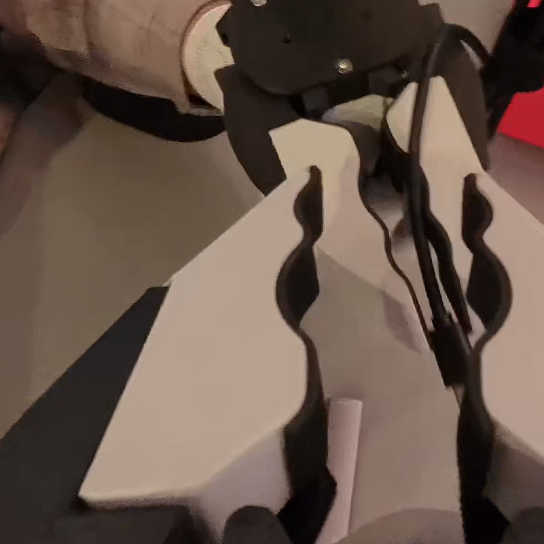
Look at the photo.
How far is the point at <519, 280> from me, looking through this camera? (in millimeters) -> 88 mm or so.
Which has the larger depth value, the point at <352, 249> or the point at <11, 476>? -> The farther one is the point at <352, 249>.
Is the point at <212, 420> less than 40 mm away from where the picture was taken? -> No
